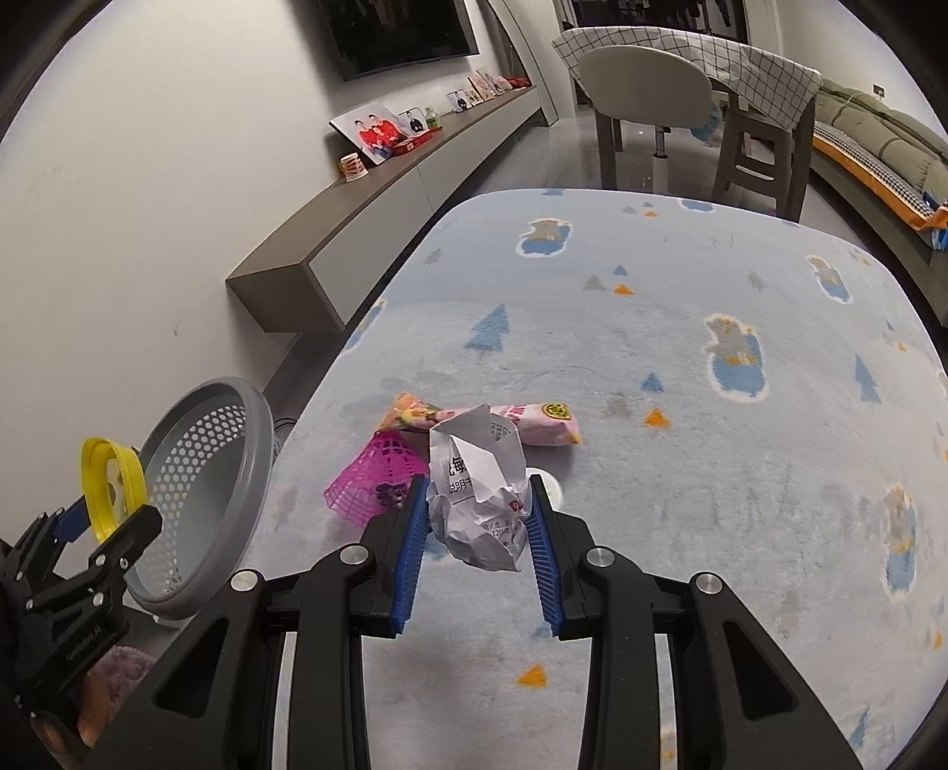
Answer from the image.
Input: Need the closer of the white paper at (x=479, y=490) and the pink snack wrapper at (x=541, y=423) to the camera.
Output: The white paper
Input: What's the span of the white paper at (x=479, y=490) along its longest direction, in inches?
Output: 2.1 in
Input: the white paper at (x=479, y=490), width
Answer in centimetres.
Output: 3.1 cm
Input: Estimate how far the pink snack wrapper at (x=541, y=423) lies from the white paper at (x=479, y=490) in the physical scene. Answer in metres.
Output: 0.108 m
